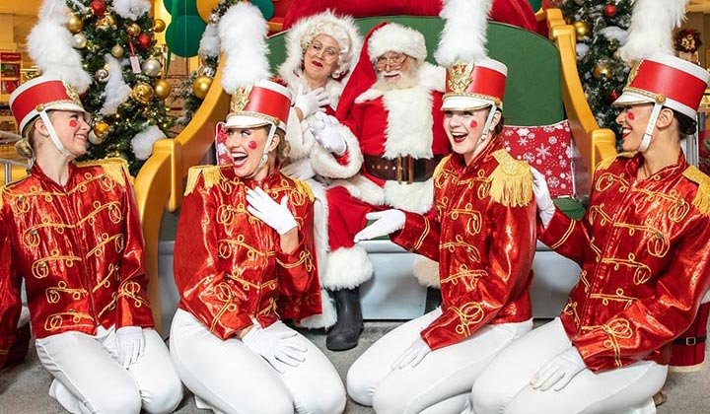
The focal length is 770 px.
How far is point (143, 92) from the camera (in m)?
3.998
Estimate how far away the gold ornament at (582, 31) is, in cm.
445.7
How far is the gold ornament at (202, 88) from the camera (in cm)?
427.3
